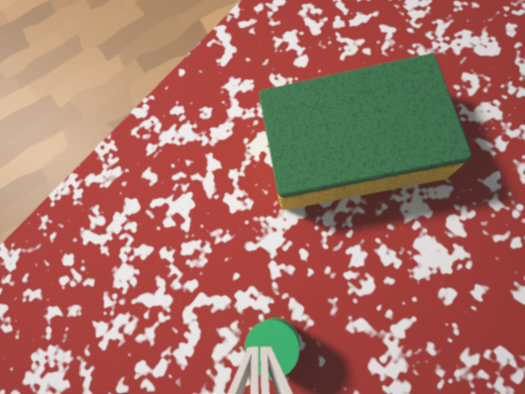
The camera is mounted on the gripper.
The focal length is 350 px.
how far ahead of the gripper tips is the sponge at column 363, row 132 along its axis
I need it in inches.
3.2 in more.
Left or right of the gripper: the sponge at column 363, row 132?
right
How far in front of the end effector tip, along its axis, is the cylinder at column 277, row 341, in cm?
Estimated 4.5 cm.
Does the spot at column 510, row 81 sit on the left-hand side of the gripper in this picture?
No.
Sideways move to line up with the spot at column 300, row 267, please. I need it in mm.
Just about 25 mm to the right.
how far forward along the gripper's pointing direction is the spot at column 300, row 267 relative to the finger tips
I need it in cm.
8.4 cm forward.
